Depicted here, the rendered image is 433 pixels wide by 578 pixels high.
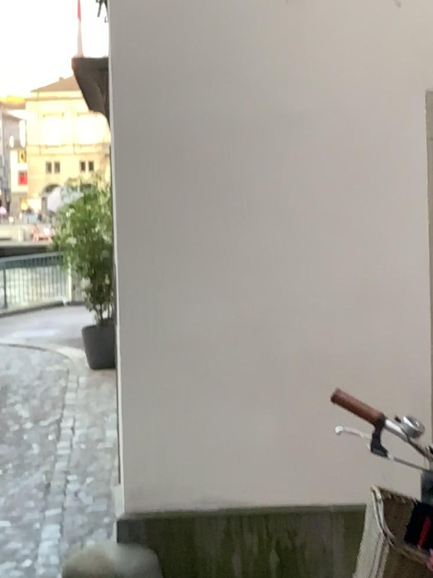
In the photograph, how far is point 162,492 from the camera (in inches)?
146

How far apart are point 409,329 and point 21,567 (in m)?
2.35

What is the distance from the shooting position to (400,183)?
3602 mm

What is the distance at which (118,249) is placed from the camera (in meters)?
3.63

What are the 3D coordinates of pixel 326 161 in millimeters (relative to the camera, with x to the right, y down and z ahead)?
(419, -486, 3580)

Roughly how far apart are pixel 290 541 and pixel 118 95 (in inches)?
71.8

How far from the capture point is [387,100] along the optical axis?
11.7 feet

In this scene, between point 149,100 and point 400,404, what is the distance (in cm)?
152

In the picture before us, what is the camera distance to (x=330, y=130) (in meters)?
3.57

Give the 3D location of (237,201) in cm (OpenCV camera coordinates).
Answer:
(8, -33, 360)

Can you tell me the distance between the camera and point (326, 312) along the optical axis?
364cm

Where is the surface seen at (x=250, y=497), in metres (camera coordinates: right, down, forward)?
(0.13, 0.80, 3.72)

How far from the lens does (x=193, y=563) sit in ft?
12.1

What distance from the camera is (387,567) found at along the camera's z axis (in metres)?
2.11

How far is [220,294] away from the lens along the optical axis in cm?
365
